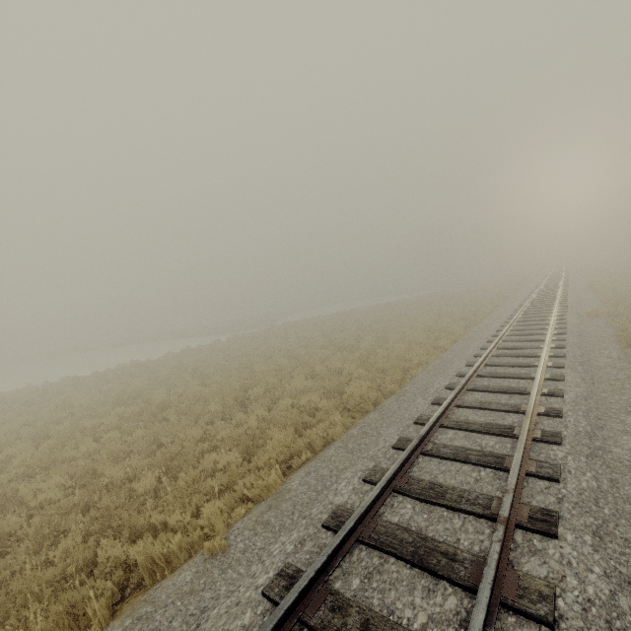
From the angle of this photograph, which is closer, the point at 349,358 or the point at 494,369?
the point at 494,369

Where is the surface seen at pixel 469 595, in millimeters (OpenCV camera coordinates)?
(1498, 2713, 3062)

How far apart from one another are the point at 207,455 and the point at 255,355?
38.0 feet

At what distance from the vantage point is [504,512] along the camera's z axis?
3697 millimetres

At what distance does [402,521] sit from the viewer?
412 cm

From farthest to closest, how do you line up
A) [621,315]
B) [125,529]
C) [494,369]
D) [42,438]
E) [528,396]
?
[621,315] > [42,438] > [494,369] > [528,396] > [125,529]

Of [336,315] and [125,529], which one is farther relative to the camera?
[336,315]

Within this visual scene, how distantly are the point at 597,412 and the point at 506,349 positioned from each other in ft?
16.6

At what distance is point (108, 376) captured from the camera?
20.9 meters

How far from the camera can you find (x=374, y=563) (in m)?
3.58

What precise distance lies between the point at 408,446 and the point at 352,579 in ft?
8.04

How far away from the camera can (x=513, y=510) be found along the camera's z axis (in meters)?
3.90

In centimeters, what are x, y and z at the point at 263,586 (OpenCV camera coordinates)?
(-58, 302, 353)

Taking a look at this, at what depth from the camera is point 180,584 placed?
390 centimetres

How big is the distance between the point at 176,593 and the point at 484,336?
1373 cm

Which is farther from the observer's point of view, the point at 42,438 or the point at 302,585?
the point at 42,438

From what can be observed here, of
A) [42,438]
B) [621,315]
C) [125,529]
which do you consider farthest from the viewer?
[621,315]

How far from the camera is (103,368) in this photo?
3156 centimetres

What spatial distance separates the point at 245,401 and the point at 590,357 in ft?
37.4

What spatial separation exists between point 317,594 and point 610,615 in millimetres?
2613

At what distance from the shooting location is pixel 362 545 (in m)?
3.85
